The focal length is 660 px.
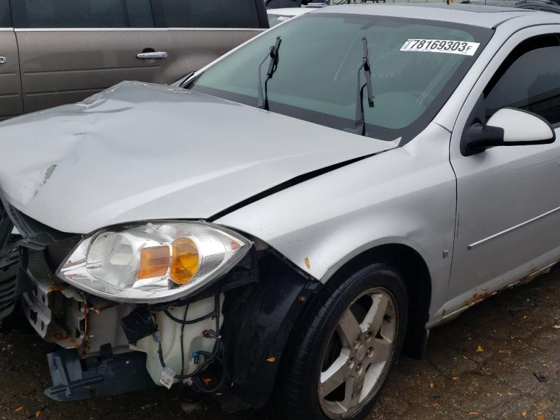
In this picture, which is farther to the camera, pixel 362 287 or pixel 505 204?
pixel 505 204

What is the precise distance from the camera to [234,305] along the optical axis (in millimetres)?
2289

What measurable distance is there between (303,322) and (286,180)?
1.68 feet

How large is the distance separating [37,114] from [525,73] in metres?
2.40

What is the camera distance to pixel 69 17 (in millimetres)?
5226

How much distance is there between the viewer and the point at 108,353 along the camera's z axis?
229 cm

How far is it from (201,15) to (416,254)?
4.08m

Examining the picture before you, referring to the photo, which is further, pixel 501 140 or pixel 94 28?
pixel 94 28

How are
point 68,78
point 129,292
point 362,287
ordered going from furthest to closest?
point 68,78 > point 362,287 > point 129,292

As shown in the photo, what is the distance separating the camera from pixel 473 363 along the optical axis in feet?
10.8

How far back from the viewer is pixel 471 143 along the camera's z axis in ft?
9.19

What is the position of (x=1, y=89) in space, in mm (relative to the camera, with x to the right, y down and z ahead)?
(-2016, -878, 4916)

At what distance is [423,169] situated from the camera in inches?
105

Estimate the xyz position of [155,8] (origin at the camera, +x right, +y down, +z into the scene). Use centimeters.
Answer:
(-106, -173, 571)

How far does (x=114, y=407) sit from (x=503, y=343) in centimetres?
203

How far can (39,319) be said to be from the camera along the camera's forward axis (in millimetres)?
2371

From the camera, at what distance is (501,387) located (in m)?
3.10

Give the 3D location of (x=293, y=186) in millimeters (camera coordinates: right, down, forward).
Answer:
(48, -83, 2341)

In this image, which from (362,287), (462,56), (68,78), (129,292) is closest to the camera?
(129,292)

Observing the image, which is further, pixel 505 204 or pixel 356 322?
pixel 505 204

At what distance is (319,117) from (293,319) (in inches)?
42.9

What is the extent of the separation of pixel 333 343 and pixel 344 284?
0.31 meters

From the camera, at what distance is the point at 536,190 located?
3.20 metres
